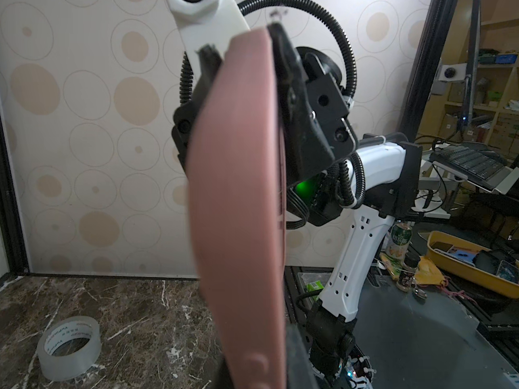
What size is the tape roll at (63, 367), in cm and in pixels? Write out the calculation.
Real size ≈ 10.3 cm
Opposite edges: (62, 320), (77, 375)
Size in pixels = √((77 − 62)² + (375 − 320)²) = 57 px
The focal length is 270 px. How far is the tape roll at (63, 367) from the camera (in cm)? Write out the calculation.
Depth = focal length × real size ÷ size in pixels = 270 × 10.3 ÷ 57 = 48.8 cm
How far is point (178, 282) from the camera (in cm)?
73.5
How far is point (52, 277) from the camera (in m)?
0.70
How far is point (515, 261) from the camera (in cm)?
114.7
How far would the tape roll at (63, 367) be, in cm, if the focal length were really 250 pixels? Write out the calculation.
Depth = focal length × real size ÷ size in pixels = 250 × 10.3 ÷ 57 = 45.2 cm
